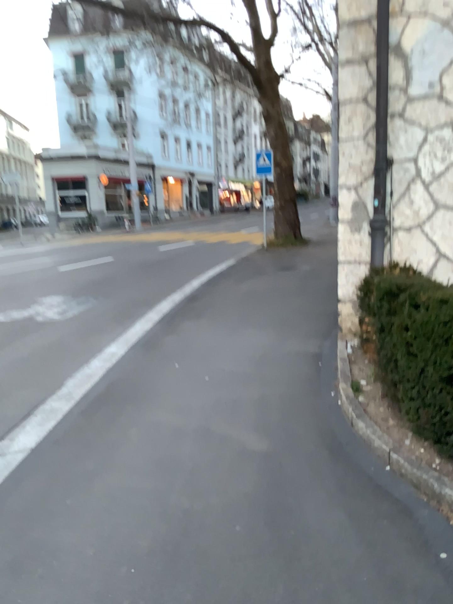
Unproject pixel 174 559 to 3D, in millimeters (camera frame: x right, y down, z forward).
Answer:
(-213, 1104, 2084)

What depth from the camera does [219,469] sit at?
2746 mm

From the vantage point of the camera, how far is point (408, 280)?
3.02 meters

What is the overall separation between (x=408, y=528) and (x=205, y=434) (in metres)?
1.38

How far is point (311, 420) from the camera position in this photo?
3246mm

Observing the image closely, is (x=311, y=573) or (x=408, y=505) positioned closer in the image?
(x=311, y=573)

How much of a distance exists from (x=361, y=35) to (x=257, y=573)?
420 centimetres

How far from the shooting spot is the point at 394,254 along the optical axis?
4.53 meters

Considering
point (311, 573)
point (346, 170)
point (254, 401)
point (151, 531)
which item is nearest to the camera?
point (311, 573)

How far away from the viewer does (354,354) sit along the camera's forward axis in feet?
13.1

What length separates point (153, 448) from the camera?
9.99ft

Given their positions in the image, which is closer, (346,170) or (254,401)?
(254,401)

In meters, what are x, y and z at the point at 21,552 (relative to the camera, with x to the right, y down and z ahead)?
(-0.91, 1.14, 2.22)

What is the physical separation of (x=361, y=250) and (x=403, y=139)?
103 cm

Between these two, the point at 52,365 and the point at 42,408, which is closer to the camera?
the point at 42,408

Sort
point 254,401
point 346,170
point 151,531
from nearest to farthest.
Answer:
1. point 151,531
2. point 254,401
3. point 346,170

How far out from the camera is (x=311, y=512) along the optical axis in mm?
2303

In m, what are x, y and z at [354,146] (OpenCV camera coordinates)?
(1.15, -1.34, 4.47)

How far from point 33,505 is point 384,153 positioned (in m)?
3.80

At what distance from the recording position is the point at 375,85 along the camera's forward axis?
432 cm

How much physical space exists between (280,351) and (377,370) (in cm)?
125

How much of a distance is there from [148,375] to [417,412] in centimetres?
230

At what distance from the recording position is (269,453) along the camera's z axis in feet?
9.41
